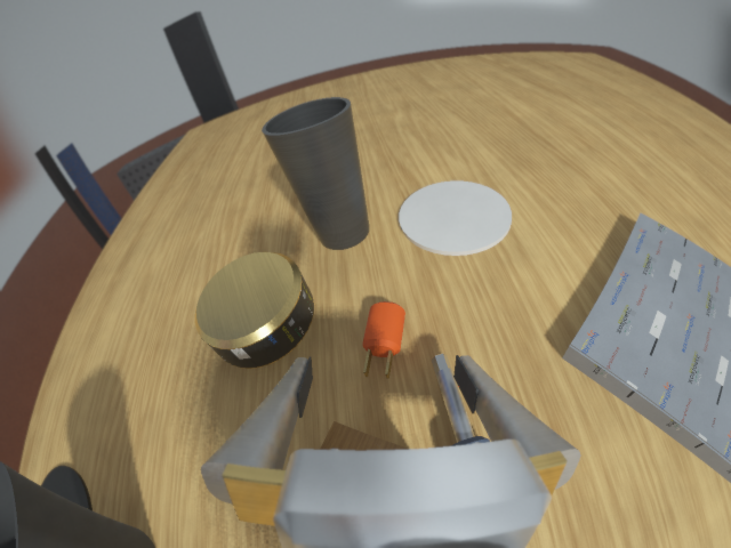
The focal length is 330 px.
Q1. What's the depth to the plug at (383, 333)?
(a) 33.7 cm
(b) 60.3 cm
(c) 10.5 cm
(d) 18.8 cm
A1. d

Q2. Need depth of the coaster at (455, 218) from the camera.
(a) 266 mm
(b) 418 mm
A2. a

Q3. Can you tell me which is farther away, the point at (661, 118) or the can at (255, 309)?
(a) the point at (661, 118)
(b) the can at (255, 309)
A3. a

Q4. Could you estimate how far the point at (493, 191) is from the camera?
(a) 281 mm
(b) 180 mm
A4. a

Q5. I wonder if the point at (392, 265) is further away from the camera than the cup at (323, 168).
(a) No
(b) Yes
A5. b

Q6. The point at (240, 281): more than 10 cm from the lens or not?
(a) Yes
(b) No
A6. a

